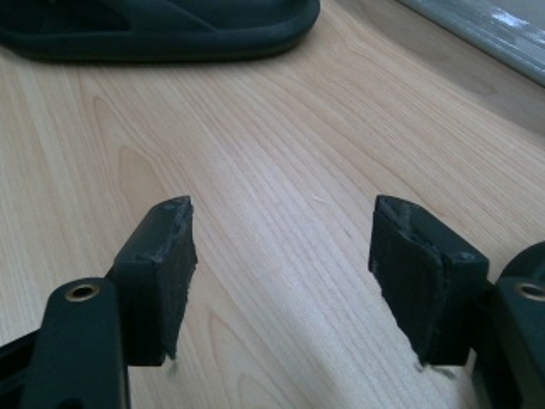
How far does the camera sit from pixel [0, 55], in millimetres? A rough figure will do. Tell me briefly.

299 millimeters.

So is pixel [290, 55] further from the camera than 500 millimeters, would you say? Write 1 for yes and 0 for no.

0

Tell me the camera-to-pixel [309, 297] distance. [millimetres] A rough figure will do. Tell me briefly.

Estimated at 178 millimeters.

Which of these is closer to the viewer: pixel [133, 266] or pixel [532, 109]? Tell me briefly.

Pixel [133, 266] is nearer the lens.

